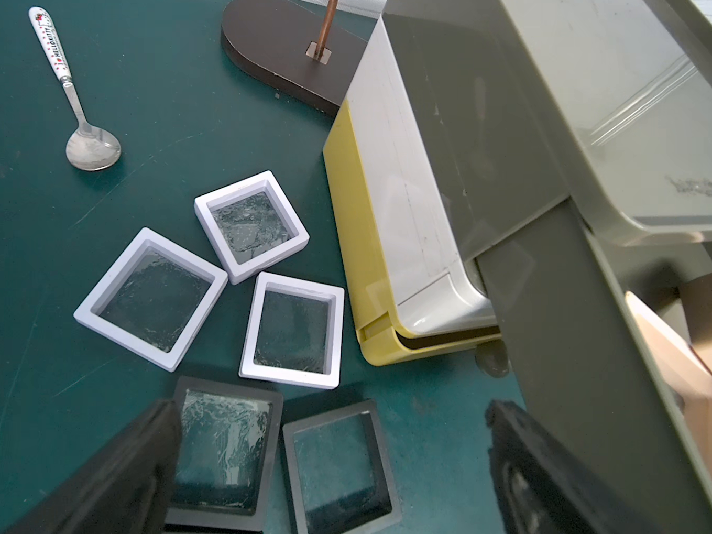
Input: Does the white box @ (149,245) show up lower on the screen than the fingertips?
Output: No.
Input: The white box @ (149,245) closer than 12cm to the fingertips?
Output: No.
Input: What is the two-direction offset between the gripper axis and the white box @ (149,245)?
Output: 13.4cm left; 3.9cm down.
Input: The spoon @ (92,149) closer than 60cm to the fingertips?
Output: Yes.
